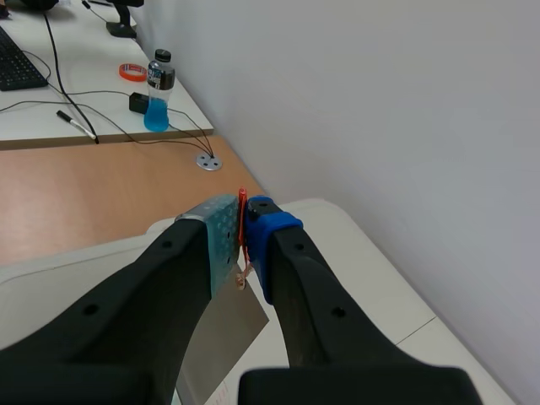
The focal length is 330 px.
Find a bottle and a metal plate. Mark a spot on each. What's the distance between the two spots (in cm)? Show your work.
Bottle: pixel (160, 80), depth ≈ 85.3 cm
Metal plate: pixel (208, 164), depth ≈ 93.6 cm
Gap across the image ≈ 23.6 cm
Depth gap = 93.6 - 85.3 = 8.3 cm
Distance = √(gap across the image² + depth gap²) = √(23.6² + 8.3²) = 25.0 cm
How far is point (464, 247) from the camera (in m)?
0.528
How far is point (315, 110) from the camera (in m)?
0.720
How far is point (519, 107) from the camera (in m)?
0.432
